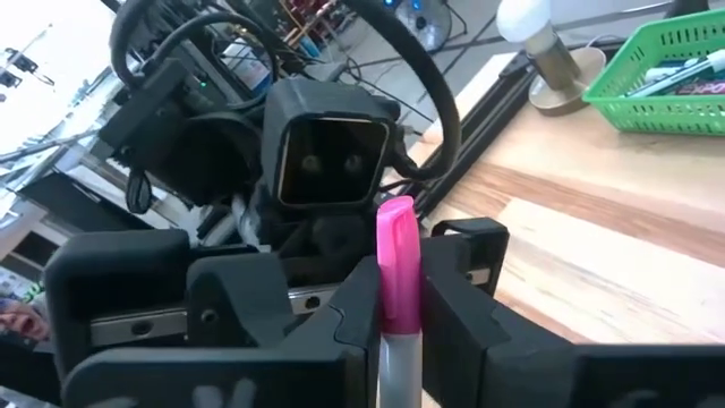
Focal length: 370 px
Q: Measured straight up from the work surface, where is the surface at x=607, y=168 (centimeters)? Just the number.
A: 0.0
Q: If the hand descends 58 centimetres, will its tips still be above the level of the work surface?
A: No.
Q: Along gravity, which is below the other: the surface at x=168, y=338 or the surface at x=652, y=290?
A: surface at x=652, y=290
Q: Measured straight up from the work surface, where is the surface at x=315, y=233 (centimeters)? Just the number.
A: 24.2
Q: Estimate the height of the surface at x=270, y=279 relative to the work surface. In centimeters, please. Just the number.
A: 25.8
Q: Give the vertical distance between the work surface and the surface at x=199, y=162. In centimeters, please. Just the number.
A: 29.0
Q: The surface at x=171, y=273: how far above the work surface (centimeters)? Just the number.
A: 27.9
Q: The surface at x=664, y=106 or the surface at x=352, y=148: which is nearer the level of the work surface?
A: surface at x=664, y=106
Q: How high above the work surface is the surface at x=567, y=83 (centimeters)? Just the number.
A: 2.2
